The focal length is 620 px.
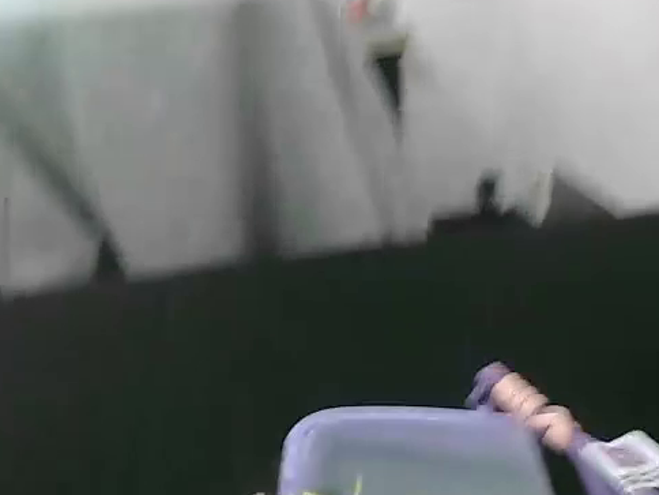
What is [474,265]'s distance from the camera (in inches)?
14.00

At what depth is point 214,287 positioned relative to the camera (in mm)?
355

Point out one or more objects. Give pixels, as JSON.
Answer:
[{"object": "pouch", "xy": [407, 473]}]

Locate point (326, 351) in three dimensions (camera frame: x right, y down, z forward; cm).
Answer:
(-0.2, 5.3, 32.1)

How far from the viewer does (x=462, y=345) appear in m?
0.320

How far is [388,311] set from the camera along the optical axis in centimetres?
33.7

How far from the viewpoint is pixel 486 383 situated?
0.995 feet

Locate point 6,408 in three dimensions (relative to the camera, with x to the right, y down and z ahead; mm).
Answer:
(-162, 80, 307)

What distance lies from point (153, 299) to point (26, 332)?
0.230 feet

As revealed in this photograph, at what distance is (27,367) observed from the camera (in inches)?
12.73

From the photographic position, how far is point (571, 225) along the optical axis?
37.0 centimetres

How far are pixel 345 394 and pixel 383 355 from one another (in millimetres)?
30

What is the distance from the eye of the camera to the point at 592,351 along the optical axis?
31.4 cm

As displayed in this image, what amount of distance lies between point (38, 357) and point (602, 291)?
302 millimetres

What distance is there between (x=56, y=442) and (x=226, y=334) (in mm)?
96
